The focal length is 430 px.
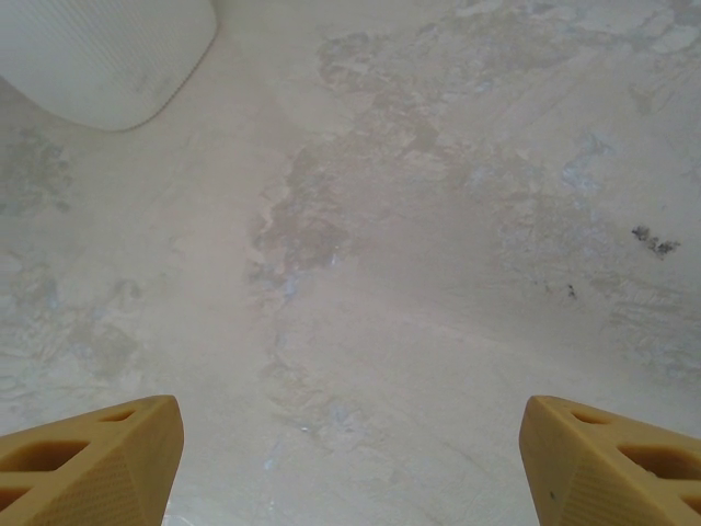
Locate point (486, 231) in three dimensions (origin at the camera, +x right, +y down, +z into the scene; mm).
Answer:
(111, -23, 345)

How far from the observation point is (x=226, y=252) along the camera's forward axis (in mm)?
379

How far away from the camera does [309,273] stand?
0.358 meters

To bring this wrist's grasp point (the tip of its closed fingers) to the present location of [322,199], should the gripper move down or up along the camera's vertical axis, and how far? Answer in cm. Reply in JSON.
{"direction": "up", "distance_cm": 8.7}

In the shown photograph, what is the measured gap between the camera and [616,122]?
1.193ft

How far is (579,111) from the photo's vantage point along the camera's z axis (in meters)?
0.374

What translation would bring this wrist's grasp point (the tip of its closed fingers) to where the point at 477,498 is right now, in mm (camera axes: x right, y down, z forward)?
(82, 119, 182)

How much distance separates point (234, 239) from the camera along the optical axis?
0.383 meters

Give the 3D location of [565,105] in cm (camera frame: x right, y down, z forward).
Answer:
(19.3, -13.7, 37.9)

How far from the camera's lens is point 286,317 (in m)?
0.346

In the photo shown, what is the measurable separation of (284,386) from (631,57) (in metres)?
0.417

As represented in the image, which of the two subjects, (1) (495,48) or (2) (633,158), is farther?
(1) (495,48)

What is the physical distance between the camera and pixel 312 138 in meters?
0.412

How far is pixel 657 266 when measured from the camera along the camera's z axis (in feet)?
1.023

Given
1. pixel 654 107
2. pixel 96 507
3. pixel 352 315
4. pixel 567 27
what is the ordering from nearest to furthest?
pixel 96 507
pixel 352 315
pixel 654 107
pixel 567 27

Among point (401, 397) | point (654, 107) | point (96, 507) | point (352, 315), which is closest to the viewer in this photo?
point (96, 507)

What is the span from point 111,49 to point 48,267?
0.691 ft

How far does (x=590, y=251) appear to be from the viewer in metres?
0.325

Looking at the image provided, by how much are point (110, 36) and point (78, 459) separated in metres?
0.424

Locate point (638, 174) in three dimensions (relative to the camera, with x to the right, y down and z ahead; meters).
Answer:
(0.232, -0.068, 0.342)

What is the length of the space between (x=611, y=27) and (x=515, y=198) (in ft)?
0.686

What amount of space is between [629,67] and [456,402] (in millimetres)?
335

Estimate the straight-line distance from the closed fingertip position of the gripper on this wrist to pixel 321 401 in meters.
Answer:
0.233

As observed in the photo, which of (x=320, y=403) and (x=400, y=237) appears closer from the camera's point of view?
(x=320, y=403)

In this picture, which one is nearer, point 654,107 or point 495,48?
point 654,107

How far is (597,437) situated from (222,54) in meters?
0.519

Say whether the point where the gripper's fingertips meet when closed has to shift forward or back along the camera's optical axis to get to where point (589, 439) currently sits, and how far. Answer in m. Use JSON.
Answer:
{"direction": "back", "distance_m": 0.023}
